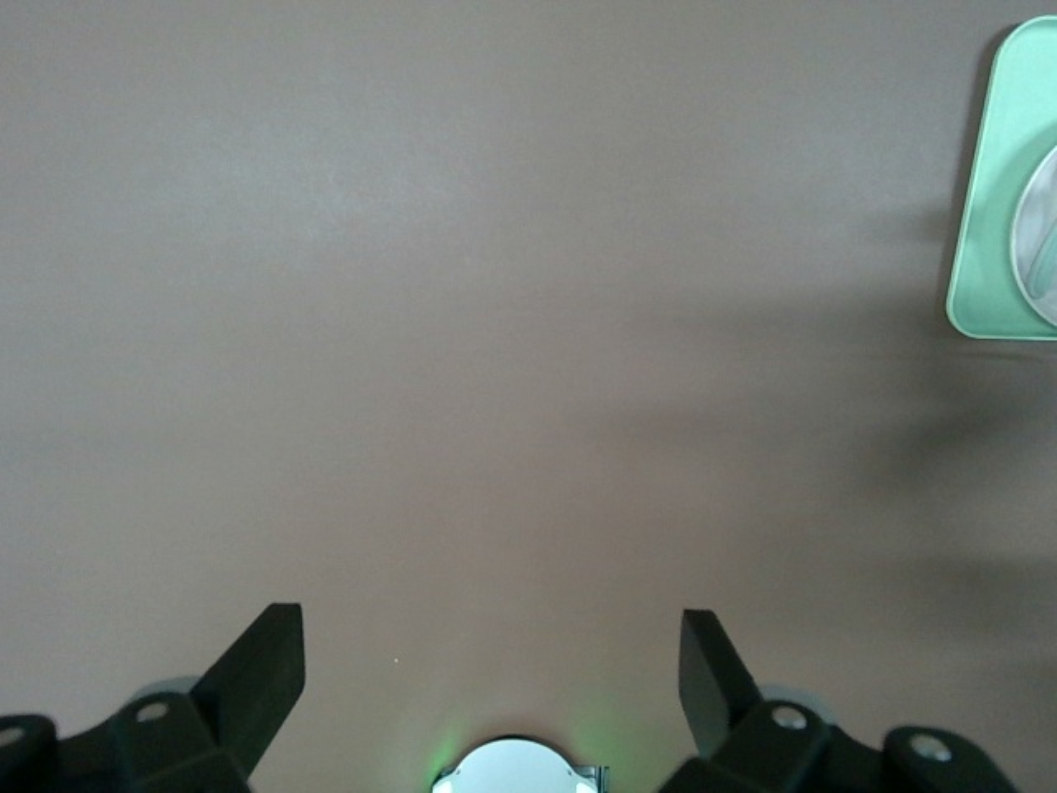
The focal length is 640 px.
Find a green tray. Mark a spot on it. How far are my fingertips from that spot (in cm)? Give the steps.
Where the fingertips would meet: pixel (493, 645), depth ~ 16.4 cm
Green tray: pixel (988, 306), depth ~ 58.7 cm
Forward = object depth - fingertip depth = 58.7 - 16.4 = 42.3 cm
Right of the fingertips ~ 43.1 cm
Down from the fingertips ~ -15.2 cm
Total distance = sqrt(forward**2 + right**2 + down**2) = sqrt(42.3**2 + 43.1**2 + (-15.2)**2) = 62.3 cm
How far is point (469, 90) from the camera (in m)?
0.551
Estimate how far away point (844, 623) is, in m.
0.672
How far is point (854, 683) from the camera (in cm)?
68.9
